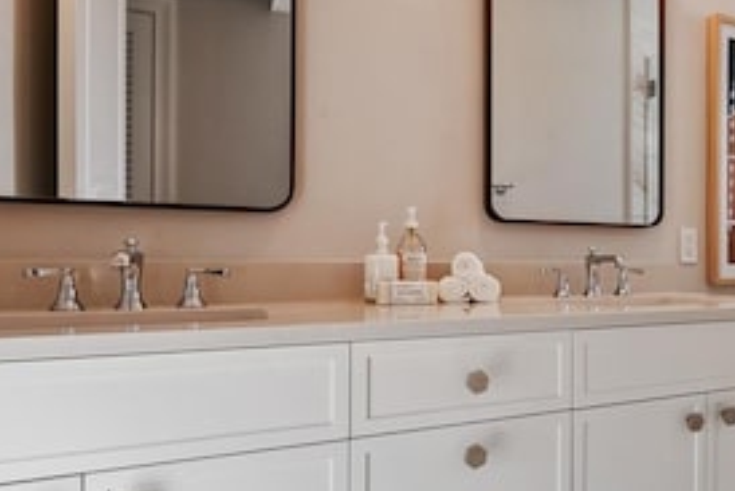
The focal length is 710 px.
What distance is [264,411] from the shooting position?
1.06 meters

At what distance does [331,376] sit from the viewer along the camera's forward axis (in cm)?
109

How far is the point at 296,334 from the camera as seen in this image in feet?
3.54

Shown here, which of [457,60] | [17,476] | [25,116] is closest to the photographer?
[17,476]

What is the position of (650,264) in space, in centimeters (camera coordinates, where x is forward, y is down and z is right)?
(193, 5, 82)

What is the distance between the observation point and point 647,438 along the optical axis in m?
1.27

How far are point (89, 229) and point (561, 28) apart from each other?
47.1 inches

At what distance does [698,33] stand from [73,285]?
1.76 meters

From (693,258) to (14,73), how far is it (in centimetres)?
169

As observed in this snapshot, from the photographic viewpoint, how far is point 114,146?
1535 millimetres

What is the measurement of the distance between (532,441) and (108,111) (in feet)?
3.33

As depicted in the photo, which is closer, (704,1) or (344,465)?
(344,465)

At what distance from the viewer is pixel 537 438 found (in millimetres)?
1198

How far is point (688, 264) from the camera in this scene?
198 centimetres

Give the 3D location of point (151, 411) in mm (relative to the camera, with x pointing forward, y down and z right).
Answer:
(1024, 218, -262)

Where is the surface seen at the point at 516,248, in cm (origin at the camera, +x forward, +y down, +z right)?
(180, 1, 39)

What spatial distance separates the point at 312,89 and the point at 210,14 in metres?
0.24

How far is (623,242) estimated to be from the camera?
1911mm

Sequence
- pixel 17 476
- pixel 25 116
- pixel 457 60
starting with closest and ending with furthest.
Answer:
pixel 17 476 < pixel 25 116 < pixel 457 60

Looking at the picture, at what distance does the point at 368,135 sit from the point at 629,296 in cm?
78

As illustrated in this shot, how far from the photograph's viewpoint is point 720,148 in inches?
78.0

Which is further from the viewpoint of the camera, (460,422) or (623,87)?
(623,87)

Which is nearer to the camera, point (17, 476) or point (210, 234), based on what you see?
point (17, 476)
